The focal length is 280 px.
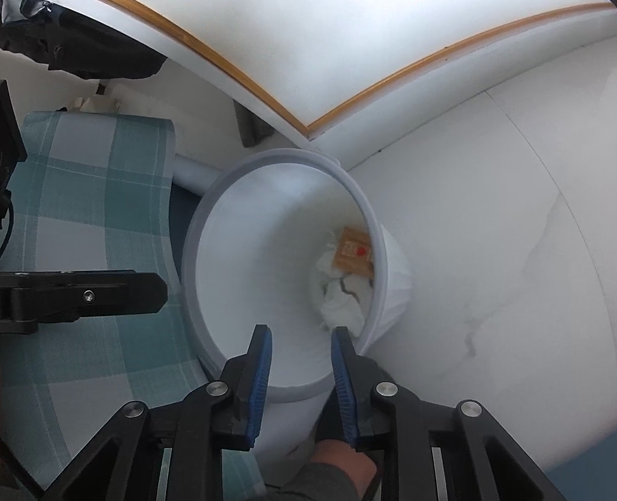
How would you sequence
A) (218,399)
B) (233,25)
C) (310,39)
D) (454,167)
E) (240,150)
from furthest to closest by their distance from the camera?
1. (240,150)
2. (454,167)
3. (310,39)
4. (233,25)
5. (218,399)

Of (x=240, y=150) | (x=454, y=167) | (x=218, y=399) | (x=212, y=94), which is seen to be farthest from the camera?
(x=212, y=94)

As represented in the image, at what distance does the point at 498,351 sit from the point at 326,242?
0.28 meters

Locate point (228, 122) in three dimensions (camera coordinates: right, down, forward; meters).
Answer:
(-0.187, -0.307, 0.606)

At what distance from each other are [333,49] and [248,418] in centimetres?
28.8

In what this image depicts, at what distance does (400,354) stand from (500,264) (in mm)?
182

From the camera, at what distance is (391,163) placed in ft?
1.30

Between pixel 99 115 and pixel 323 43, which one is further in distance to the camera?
pixel 99 115

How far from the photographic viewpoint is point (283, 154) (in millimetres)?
212

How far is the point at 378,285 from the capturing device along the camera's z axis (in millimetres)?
158

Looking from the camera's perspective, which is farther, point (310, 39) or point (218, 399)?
point (310, 39)

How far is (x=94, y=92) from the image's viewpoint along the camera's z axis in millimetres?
1534

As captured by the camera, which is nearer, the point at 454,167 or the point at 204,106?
the point at 454,167

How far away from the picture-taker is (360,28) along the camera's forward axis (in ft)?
0.66

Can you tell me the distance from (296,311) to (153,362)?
0.20 meters

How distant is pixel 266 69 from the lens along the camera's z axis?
220mm

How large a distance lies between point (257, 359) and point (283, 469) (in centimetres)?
24.9

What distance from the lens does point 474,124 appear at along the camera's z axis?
33.3cm

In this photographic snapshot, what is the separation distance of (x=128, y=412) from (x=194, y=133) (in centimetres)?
76.7

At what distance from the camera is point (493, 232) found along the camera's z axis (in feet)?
1.02

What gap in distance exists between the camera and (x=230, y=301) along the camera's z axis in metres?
0.28

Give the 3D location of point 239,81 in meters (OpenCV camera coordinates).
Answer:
(-0.062, -0.156, 0.221)

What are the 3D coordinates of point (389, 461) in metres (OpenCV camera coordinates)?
(0.020, 0.050, 0.051)
